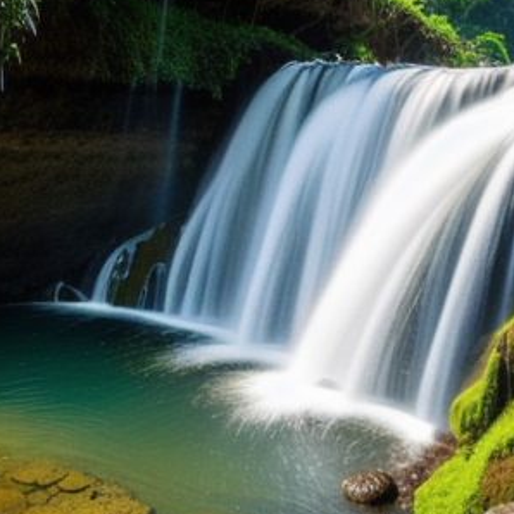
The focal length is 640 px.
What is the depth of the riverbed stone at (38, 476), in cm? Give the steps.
Endpoints: (9, 470), (64, 478)
True size ≈ 32.3 cm
Size in the image = √((64 - 9)² + (478 - 470)²) = 56 px
Depth = focal length · true size / size in the image = 640 · 32.3 / 56 = 369.1 cm
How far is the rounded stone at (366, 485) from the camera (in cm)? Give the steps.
Endpoints: (342, 494), (397, 483)
True size ≈ 30.6 cm
Size in the image = √((397 - 342)² + (494 - 483)²) = 56 px
Depth = focal length · true size / size in the image = 640 · 30.6 / 56 = 349.7 cm
